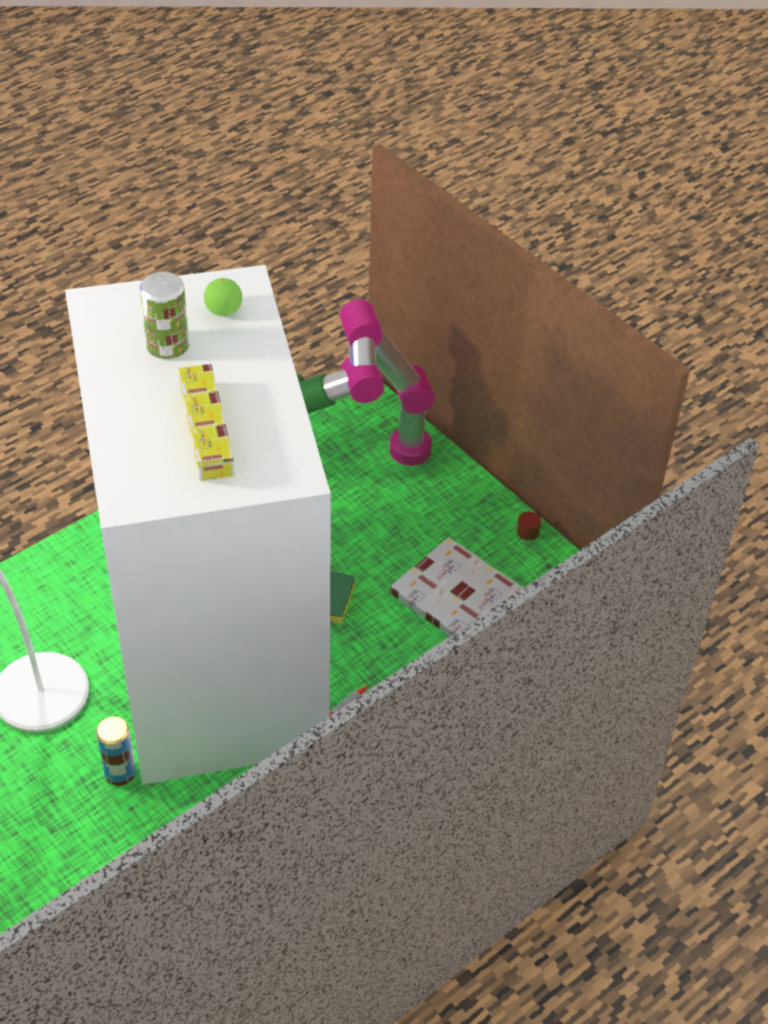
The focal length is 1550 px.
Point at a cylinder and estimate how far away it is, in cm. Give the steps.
Location: (528, 525)
Opposite edges: (526, 540), (530, 511)
Span in the image = √((530 − 526)² + (540 − 511)²) = 29 px
Actual span ≈ 5.6 cm
Distance from the camera = focal length × actual span ÷ span in the image = 1550 × 5.6 ÷ 29 = 299.3 cm
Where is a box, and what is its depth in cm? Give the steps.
Location: (206, 422)
Opposite edges: (188, 425), (223, 418)
Span in the image = √((223 − 188)² + (425 − 418)²) = 36 px
Actual span ≈ 5.1 cm
Distance from the camera = focal length × actual span ÷ span in the image = 1550 × 5.1 ÷ 36 = 219.6 cm
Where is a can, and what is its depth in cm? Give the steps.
Location: (164, 315)
Opposite edges: (160, 272), (168, 358)
Span in the image = √((168 − 160)² + (358 − 272)²) = 86 px
Actual span ≈ 13.2 cm
Distance from the camera = focal length × actual span ÷ span in the image = 1550 × 13.2 ÷ 86 = 237.9 cm
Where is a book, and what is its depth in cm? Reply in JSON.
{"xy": [452, 587], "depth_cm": 287.7}
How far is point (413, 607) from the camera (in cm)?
285.6
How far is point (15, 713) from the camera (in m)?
2.66
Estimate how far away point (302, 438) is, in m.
2.24
